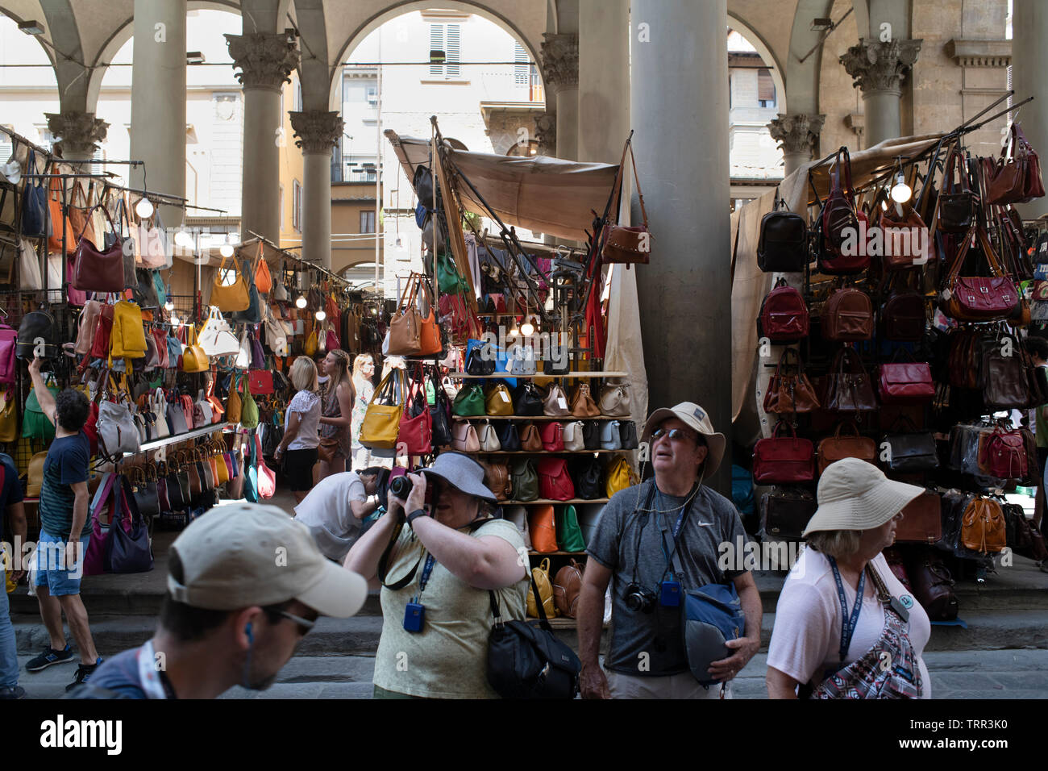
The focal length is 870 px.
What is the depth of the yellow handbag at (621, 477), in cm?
723.0
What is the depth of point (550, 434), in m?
7.238
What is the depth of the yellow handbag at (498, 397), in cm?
722.7
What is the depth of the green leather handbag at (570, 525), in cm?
714.1
